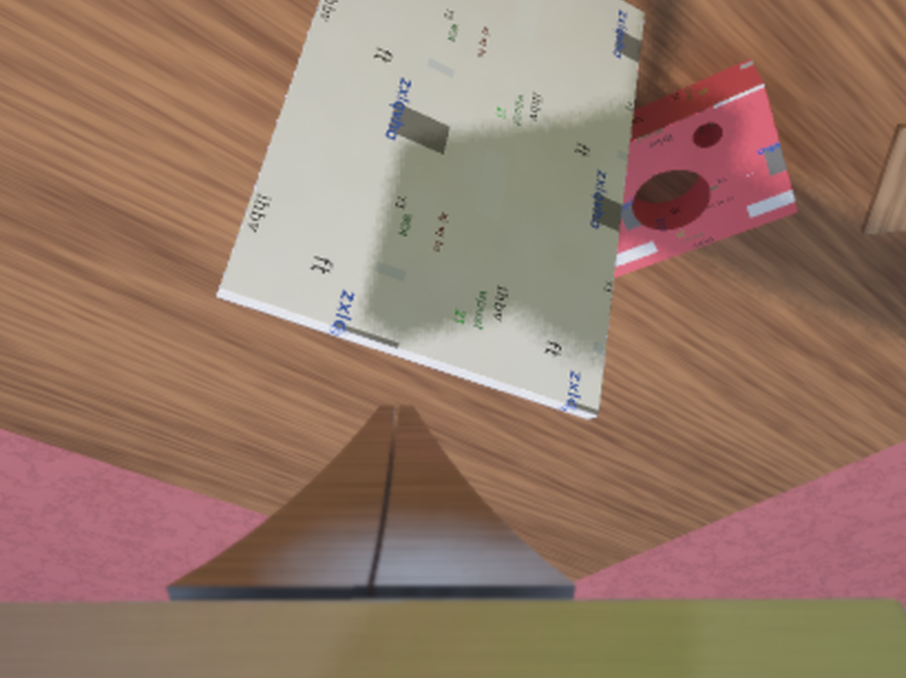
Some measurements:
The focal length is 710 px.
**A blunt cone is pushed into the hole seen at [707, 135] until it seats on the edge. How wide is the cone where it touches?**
About 17 millimeters.

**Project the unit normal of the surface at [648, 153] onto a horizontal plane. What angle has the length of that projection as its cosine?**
About 90 degrees.

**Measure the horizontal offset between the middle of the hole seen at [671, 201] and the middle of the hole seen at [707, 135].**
About 50 millimeters.

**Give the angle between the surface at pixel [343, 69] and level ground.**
About 68 degrees.

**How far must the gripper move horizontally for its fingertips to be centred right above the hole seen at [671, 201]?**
About 224 millimeters.

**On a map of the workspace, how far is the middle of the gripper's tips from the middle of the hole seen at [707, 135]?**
About 197 millimeters.

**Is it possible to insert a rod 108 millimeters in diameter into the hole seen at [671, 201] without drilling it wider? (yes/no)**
No.

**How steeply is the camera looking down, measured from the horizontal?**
About 41 degrees.

